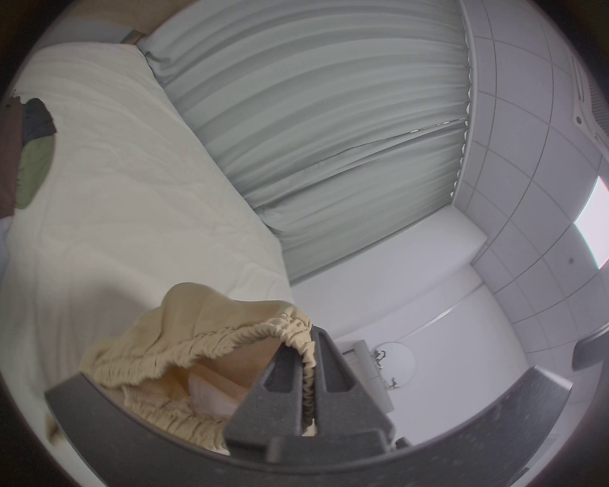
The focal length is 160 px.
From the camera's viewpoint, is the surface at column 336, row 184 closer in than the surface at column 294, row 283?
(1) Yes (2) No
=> (1)
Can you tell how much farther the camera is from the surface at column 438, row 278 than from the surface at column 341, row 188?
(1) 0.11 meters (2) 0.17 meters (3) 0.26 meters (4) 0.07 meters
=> (3)
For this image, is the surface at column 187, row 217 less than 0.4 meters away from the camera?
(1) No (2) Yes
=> (1)
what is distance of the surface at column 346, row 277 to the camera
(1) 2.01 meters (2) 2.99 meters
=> (1)
